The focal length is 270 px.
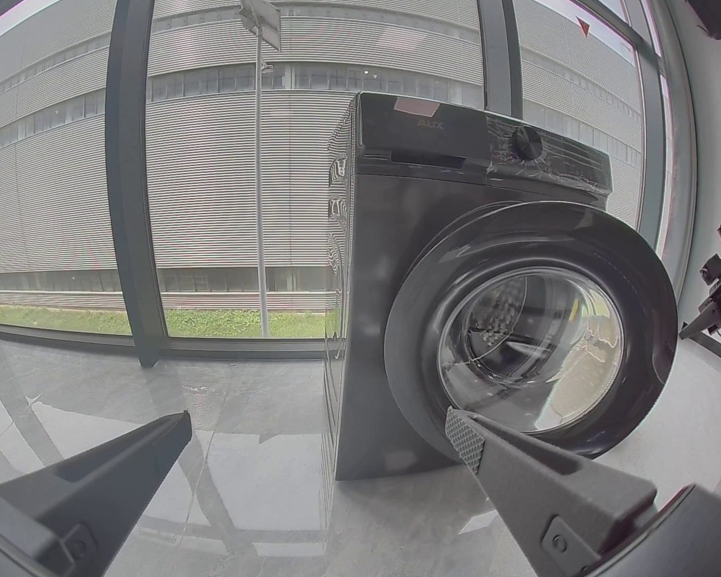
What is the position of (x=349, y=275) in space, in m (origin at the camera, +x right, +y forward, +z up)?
(-0.017, 0.424, 0.020)

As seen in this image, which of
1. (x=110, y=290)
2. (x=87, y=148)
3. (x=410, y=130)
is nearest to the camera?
(x=410, y=130)

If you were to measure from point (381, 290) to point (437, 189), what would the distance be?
0.18 m

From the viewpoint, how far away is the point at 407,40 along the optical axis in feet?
2.73

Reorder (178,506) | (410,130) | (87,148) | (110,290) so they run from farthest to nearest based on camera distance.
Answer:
1. (110,290)
2. (87,148)
3. (178,506)
4. (410,130)

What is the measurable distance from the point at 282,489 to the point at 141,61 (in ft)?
4.87

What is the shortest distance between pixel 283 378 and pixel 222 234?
1.988 feet

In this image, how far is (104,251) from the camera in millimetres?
833

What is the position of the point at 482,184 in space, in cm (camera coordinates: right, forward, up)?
(19.8, 40.7, 16.1)

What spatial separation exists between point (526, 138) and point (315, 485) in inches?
33.86

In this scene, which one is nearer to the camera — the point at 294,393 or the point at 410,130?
the point at 410,130

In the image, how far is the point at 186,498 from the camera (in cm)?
47.5

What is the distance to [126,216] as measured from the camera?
2.325ft

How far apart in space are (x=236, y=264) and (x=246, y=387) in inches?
18.66

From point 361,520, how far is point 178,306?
1027mm

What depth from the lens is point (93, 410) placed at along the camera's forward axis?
2.004ft

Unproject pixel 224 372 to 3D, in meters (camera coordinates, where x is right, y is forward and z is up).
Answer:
(-0.529, 0.970, -0.341)

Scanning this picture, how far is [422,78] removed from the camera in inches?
35.32

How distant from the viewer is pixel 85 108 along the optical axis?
1.974ft

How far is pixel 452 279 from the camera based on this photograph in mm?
431

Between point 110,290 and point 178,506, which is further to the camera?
point 110,290

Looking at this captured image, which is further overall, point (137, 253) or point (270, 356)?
point (270, 356)

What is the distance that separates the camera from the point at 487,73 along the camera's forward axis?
0.92 meters
